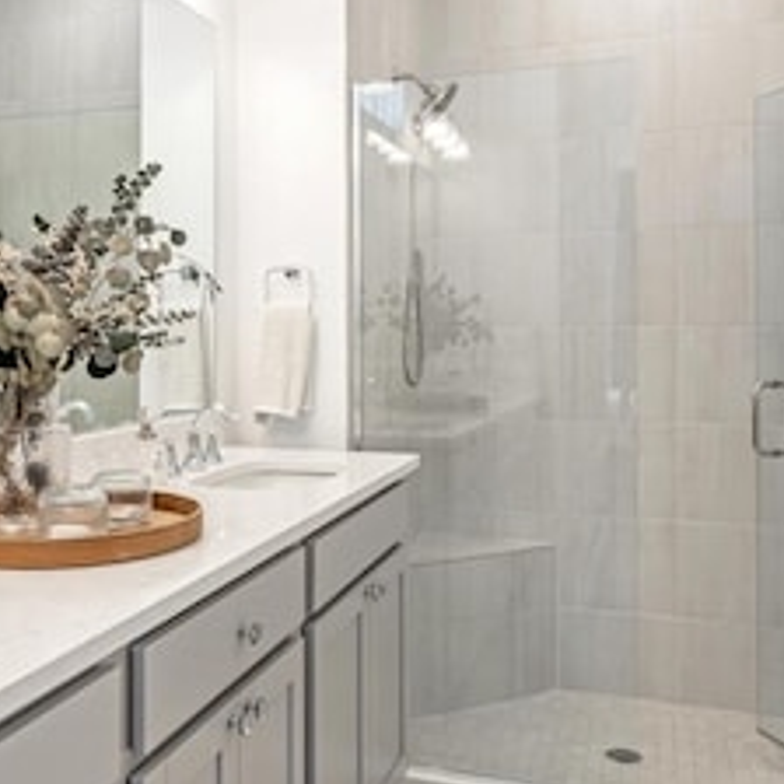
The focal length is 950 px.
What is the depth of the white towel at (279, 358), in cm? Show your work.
Endpoints: (292, 298), (280, 418)
True size ≈ 33.1 cm
Apparent size = √((292 - 280)² + (418 - 298)²) = 121 px
Distance = focal length · true size / apparent size = 950 · 33.1 / 121 = 259.9 cm
